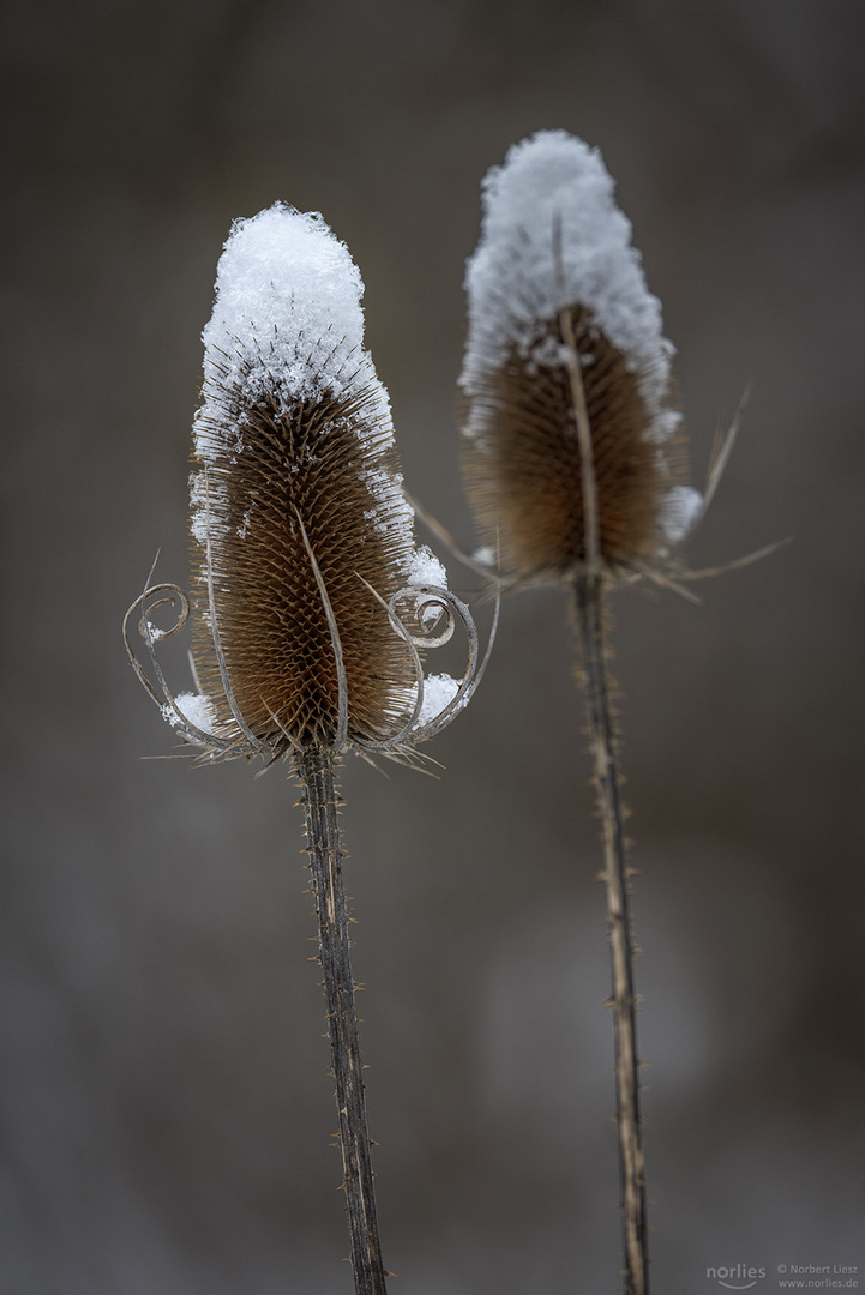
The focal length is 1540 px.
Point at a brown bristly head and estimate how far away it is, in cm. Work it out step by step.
Pixel: (569, 379)
Edges: (541, 131), (588, 570)
Size in the image = √((588 - 541)² + (570 - 131)²) = 442 px
Real size ≈ 6.6 cm
Distance from the camera = focal length × real size / size in the image = 1540 × 6.6 / 442 = 23.0 cm
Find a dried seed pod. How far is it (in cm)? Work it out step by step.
Pixel: (304, 523)
Edges: (276, 209), (323, 748)
Size in the image = √((323 - 276)² + (748 - 209)²) = 541 px
Real size ≈ 9.7 cm
Distance from the camera = focal length × real size / size in the image = 1540 × 9.7 / 541 = 27.6 cm
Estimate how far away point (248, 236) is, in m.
0.29
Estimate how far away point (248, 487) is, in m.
0.27
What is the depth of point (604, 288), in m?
0.23
